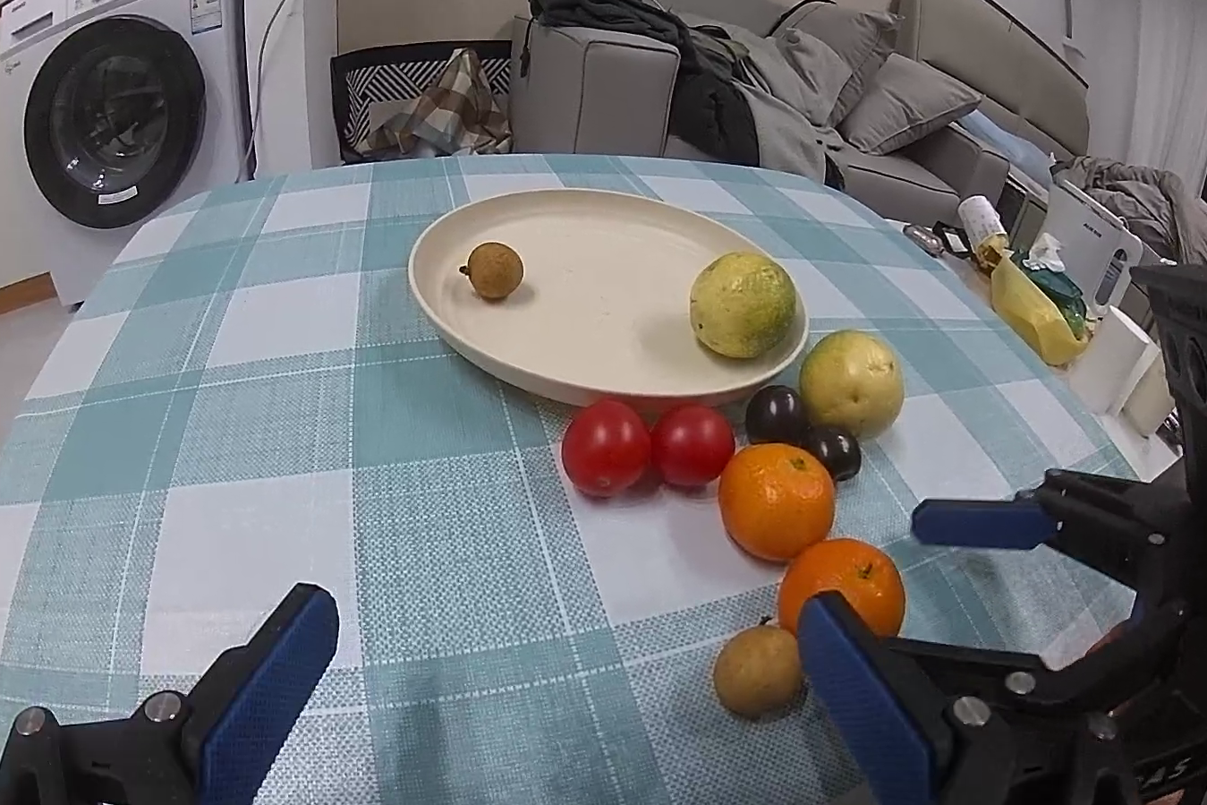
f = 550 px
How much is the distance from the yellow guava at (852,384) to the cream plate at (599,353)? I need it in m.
0.111

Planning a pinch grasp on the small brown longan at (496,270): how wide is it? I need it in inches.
1.1

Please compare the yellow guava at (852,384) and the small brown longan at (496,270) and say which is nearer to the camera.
yellow guava

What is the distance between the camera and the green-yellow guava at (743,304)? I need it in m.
0.220

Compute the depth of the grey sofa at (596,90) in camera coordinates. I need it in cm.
83.5

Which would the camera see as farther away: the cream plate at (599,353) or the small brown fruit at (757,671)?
cream plate

